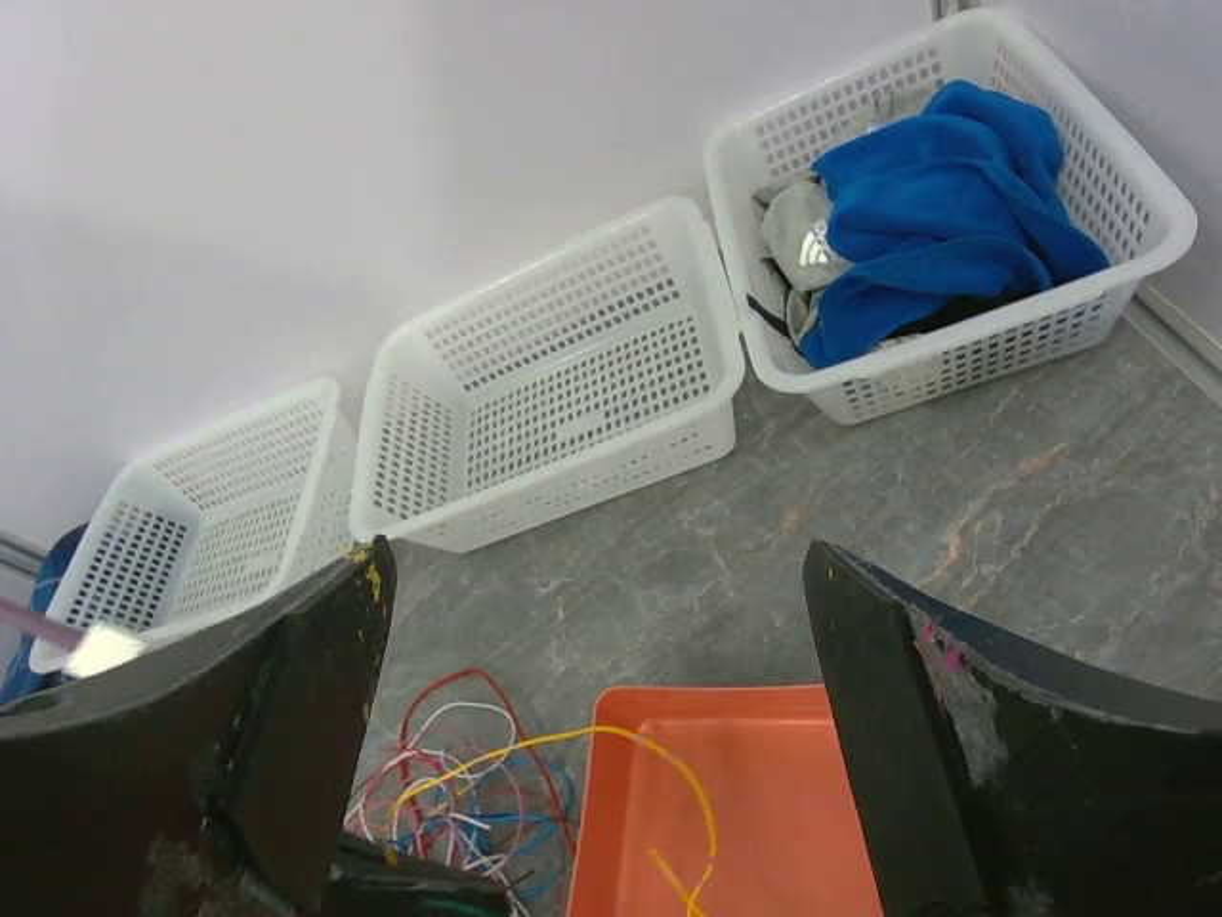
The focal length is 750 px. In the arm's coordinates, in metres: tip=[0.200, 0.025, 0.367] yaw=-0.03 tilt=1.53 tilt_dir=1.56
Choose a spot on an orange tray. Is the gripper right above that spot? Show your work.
Orange tray: at (760, 746)
Going straight down, the gripper lands at: (911, 860)
Offset right in the picture ~ -0.073 m
Offset up in the picture ~ 0.071 m
Picture right, in the arm's axes = (cos(yaw), sin(yaw)) = (cos(-0.03), sin(-0.03)) = (1.000, -0.030)
Picture up, in the arm's axes = (-sin(yaw), cos(yaw)) = (0.030, 1.000)
Move = offset right * picture right + offset up * picture up = -0.073 * (1.000, -0.030) + 0.071 * (0.030, 1.000) = (-0.071, 0.073) m
Target = tip + move = (0.200, 0.025) + (-0.071, 0.073) = (0.129, 0.098) m
Distance to move = sqrt((-0.071)**2 + 0.073**2) = 0.102 m
Lined up (within 0.02 m)? 0.102 >= 0.02, so no
